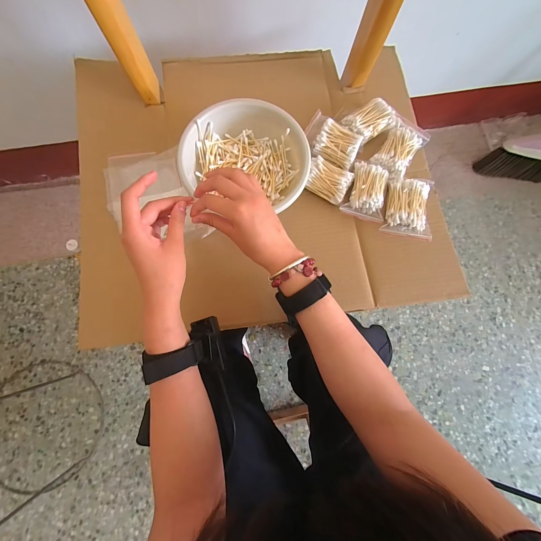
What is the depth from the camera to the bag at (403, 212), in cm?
39.7
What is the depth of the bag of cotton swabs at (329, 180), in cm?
40.9
